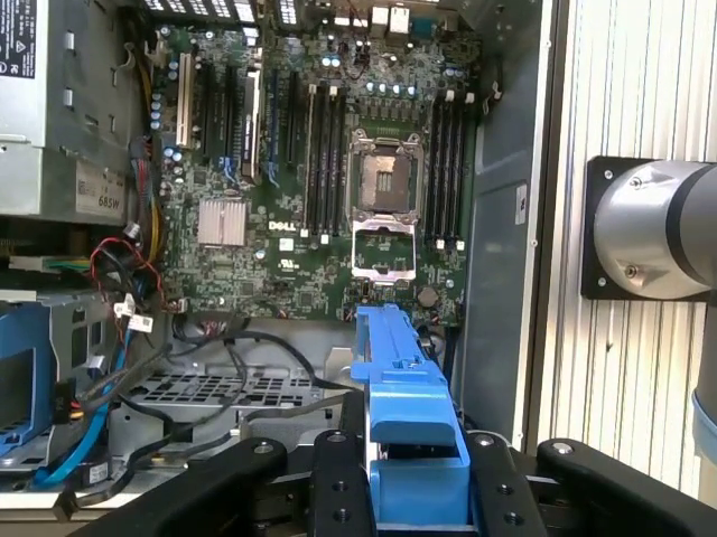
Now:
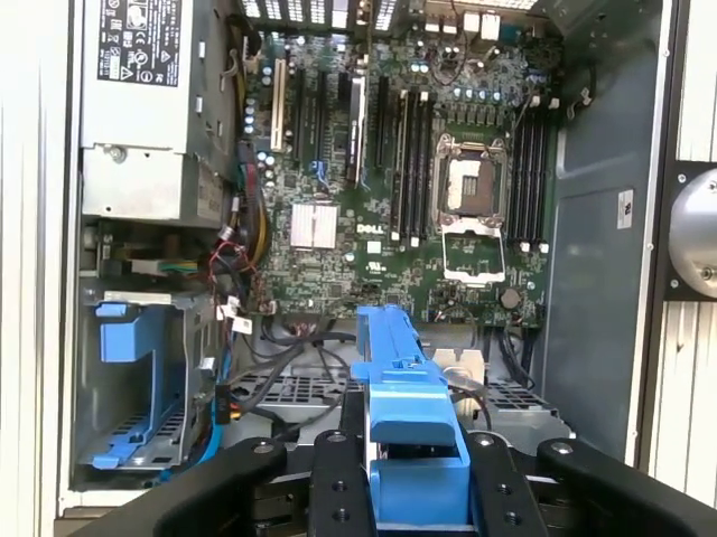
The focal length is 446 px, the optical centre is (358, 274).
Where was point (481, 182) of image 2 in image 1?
[396, 178]
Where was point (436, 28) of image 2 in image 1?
[346, 21]
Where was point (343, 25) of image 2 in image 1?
[250, 18]
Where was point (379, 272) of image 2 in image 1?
[291, 270]
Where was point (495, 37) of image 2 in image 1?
[405, 30]
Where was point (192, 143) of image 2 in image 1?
[56, 137]
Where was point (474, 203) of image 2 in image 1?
[389, 199]
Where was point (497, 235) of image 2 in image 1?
[412, 232]
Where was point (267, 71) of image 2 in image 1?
[173, 65]
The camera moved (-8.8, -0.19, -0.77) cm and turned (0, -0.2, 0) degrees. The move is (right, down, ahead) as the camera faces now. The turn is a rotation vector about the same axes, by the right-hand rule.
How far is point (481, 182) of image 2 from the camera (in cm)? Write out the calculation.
Match in image 1: (396, 178)
Lens distortion: small
Corrected for the turn = (396, 178) rotated by (0, 0.2, 0) degrees = (398, 178)
Parallax in x = 398 − 481 = -83 px
Pixels from centre = 398 − 358 = 40 px
Depth = (focal length × move right − pixels from centre × move ahead) / parallax = (446 × (-8.8) − 40 × (-0.77)) / (-83) = (-3924.8 − (-30.8)) / (-83) = -3894 / (-83) = 46.9 cm
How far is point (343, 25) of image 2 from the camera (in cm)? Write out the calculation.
Match in image 1: (250, 18)
Lens distortion: small
Corrected for the turn = (250, 18) rotated by (0, 0.2, 0) degrees = (252, 18)
Parallax in x = 252 − 343 = -91 px
Pixels from centre = 252 − 358 = -106 px
Depth = (focal length × move right − pixels from centre × move ahead) / parallax = (446 × (-8.8) − (-106) × (-0.77)) / (-91) = (-3924.8 − 81.62) / (-91) = -4006.42 / (-91) = 44.0 cm
